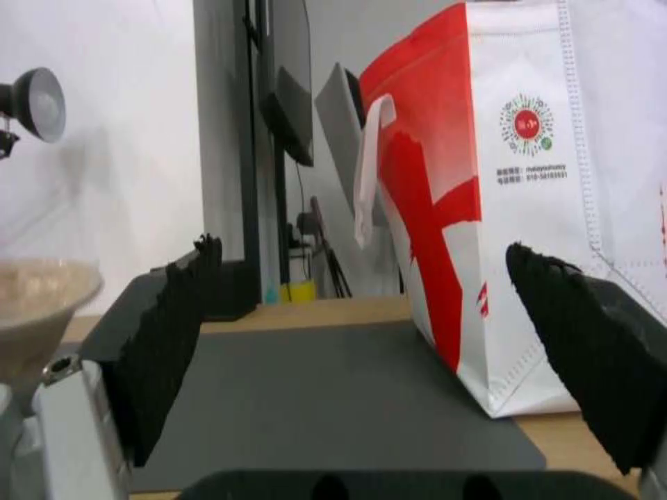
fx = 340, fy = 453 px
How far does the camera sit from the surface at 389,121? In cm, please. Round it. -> 36 centimeters from the camera.
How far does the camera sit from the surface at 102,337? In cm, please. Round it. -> 8 centimeters from the camera.
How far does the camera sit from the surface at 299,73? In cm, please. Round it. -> 122 centimeters from the camera.
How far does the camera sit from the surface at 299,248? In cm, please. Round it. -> 210 centimeters from the camera.
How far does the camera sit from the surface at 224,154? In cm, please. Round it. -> 102 centimeters from the camera.
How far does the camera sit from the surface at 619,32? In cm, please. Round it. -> 29 centimeters from the camera.
